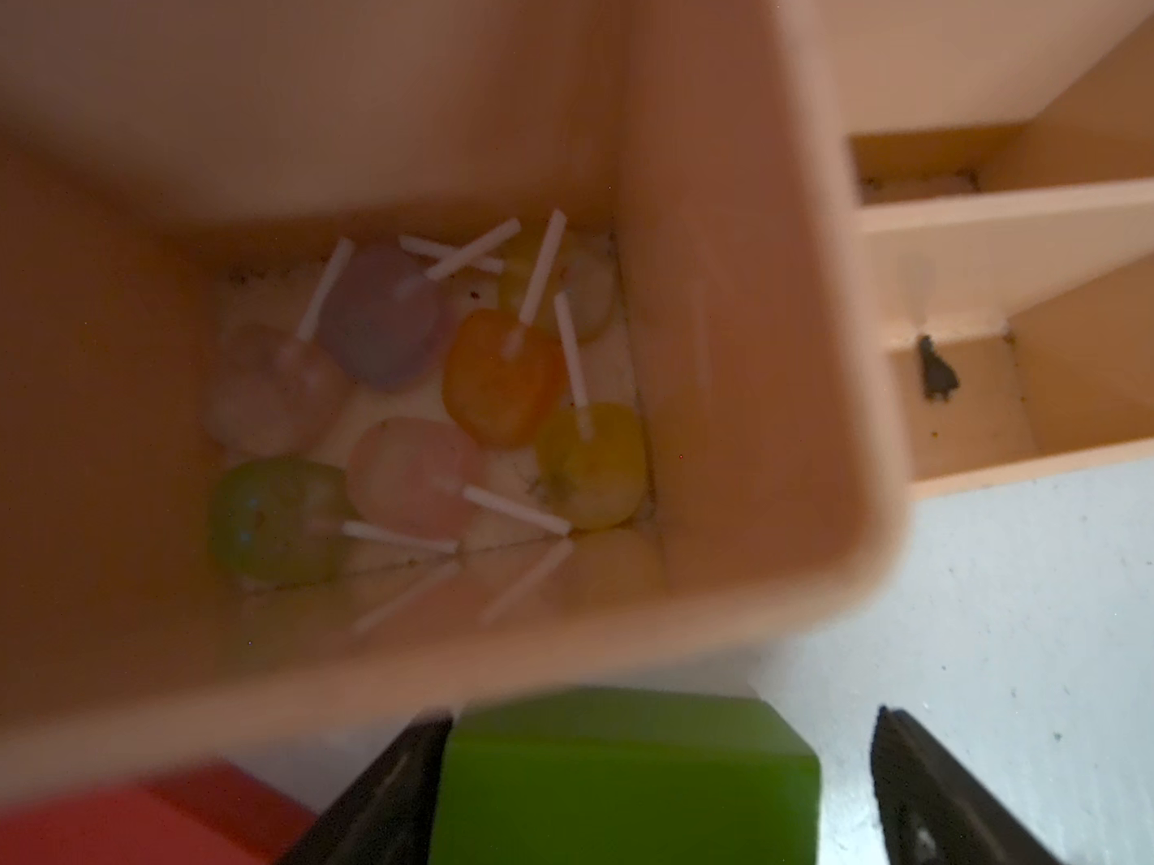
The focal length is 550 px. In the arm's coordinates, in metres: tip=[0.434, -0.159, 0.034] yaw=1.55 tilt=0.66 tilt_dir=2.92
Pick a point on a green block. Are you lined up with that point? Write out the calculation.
Green block: at (626, 806)
Spot straight below the gripper: (660, 743)
Gap right in the picture ≈ -0.007 m
Gap up in the picture ≈ -0.003 m
Picture right, in the arm's axes = (cos(yaw), sin(yaw)) = (cos(1.55), sin(1.55)) = (0.021, 1.000)
Picture up, in the arm's axes = (-sin(yaw), cos(yaw)) = (-1.000, 0.021)
Move = gap right × picture right + gap up × picture up = -0.007 × (0.021, 1.000) + (-0.003) × (-1.000, 0.021) = (0.003, -0.007) m
Target = tip + move = (0.434, -0.159) + (0.003, -0.007) = (0.437, -0.166) m
Length of the move = √(0.003² + (-0.007)²) = 0.008 m
Lined up (within 0.02 m)? 0.008 < 0.02, so yes
